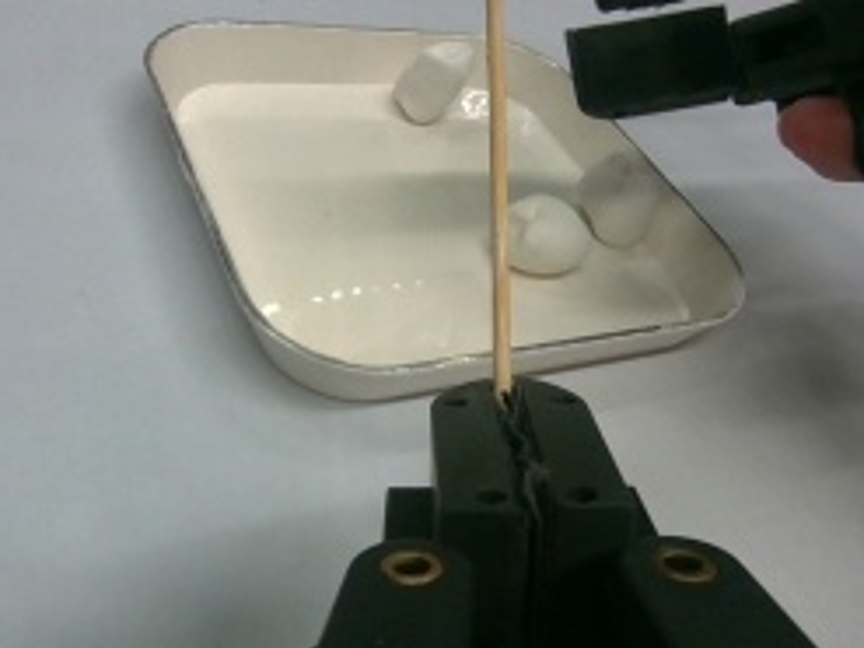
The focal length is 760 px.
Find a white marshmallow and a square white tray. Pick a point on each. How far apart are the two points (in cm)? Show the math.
White marshmallow: pixel (432, 78), depth ≈ 25.8 cm
Square white tray: pixel (341, 190), depth ≈ 22.9 cm
Offset across the image ≈ 5.4 cm
Depth offset = 25.8 − 22.9 = 2.9 cm
Distance = √(offset across the image² + depth offset²) = √(5.4² + 2.9²) = 6.1 cm
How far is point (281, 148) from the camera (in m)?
0.23
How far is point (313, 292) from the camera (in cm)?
19.9
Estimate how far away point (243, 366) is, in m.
0.18
